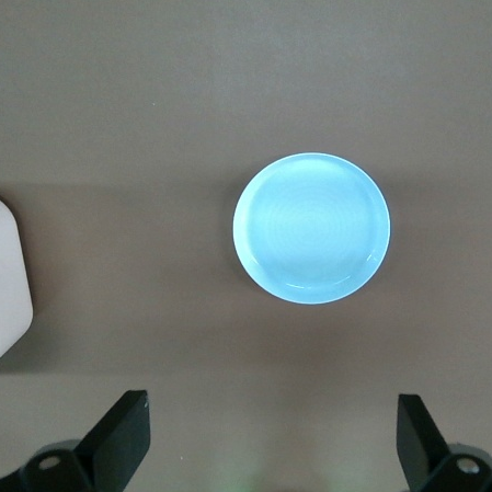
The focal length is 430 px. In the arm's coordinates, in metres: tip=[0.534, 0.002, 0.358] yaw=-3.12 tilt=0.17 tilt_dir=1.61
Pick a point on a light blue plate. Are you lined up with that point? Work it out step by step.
Light blue plate: pixel (310, 215)
Spot straight below the gripper: (291, 214)
Gap right in the picture ~ 0.023 m
Gap up in the picture ~ -0.001 m
Picture right, in the arm's axes = (cos(yaw), sin(yaw)) = (cos(-3.12), sin(-3.12)) = (-1.000, -0.022)
Picture up, in the arm's axes = (-sin(yaw), cos(yaw)) = (0.022, -1.000)
Move = gap right * picture right + gap up * picture up = 0.023 * (-1.000, -0.022) + (-0.001) * (0.022, -1.000) = (-0.023, 0.000) m
Goal = tip + move = (0.534, 0.002) + (-0.023, 0.000) = (0.511, 0.002) m
Distance to move = sqrt((-0.023)**2 + 0.000**2) = 0.023 m
Lined up (within 0.02 m)? 0.023 >= 0.02, so no
